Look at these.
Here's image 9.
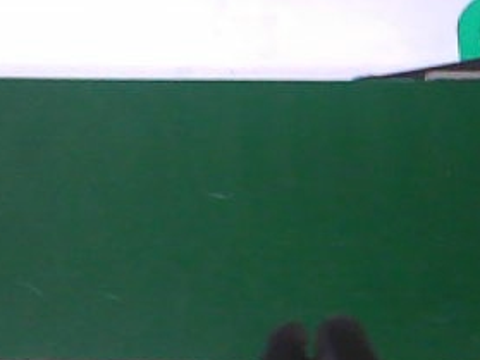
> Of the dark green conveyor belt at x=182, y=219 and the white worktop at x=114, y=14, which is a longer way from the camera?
the white worktop
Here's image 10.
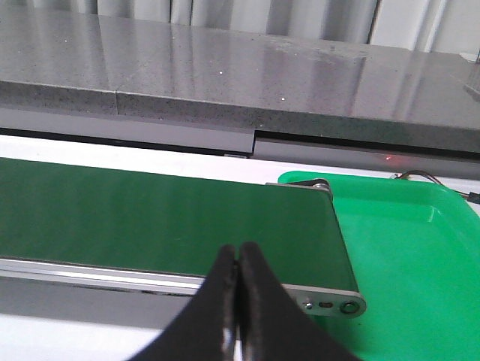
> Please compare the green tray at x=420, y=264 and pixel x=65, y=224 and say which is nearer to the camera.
pixel x=65, y=224
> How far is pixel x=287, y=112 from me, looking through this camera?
roughly 59 cm
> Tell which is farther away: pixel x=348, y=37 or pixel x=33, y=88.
pixel x=348, y=37
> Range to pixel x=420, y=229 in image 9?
roughly 36 cm
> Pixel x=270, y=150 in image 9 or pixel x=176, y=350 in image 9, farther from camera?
pixel x=270, y=150 in image 9
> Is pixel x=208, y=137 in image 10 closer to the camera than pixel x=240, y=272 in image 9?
nope
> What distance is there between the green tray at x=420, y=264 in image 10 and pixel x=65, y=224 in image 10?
roughly 40 cm
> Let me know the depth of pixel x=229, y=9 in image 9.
roughly 55 cm
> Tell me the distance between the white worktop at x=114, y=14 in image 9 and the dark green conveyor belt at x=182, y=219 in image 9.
roughly 22 cm
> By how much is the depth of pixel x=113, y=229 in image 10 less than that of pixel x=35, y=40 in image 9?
20 cm
